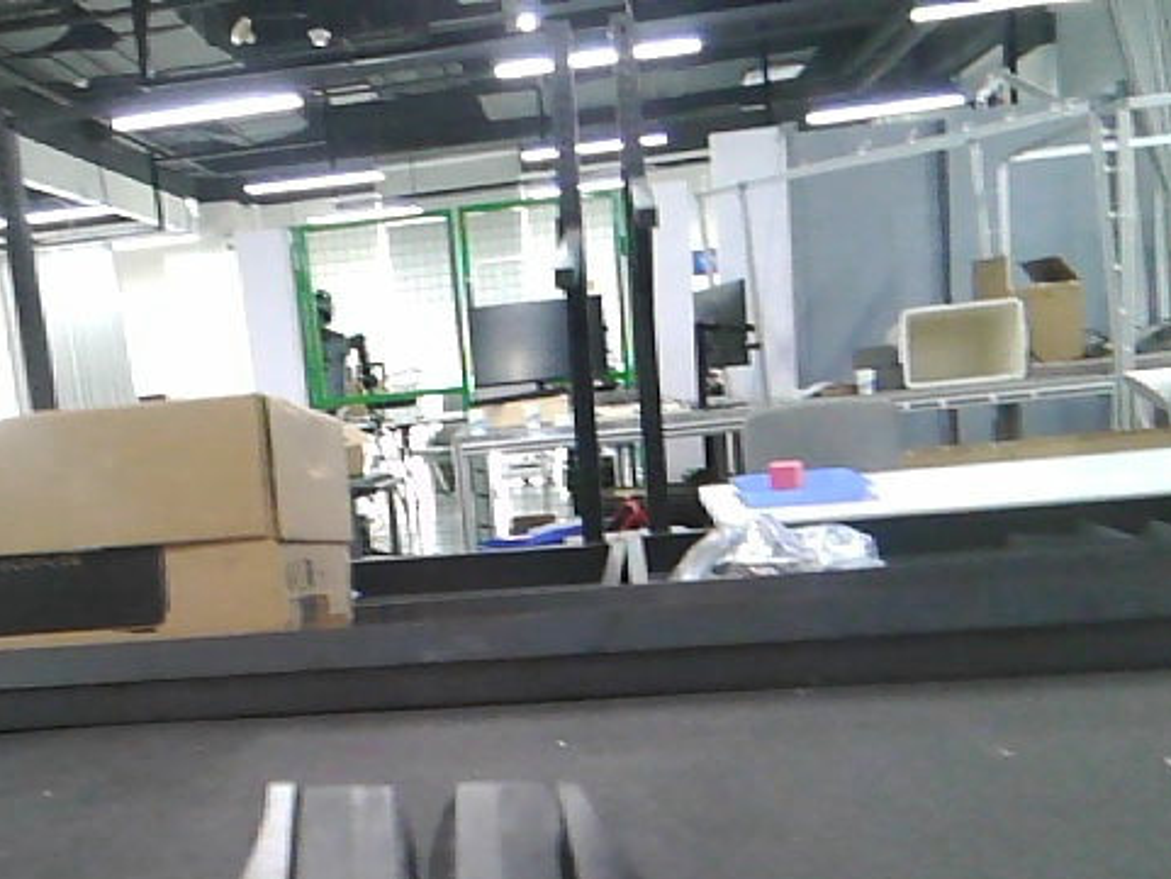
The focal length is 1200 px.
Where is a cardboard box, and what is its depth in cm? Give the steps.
Position in the image: (176, 517)
Opposite edges: (69, 412), (86, 641)
Apparent size = √((86 - 69)² + (641 - 412)²) = 230 px
Real size ≈ 20.9 cm
Distance = focal length × real size / apparent size = 1200 × 20.9 / 230 = 109.0 cm
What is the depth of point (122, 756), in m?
1.00
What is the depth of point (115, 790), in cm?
92.5
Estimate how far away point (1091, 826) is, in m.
0.67
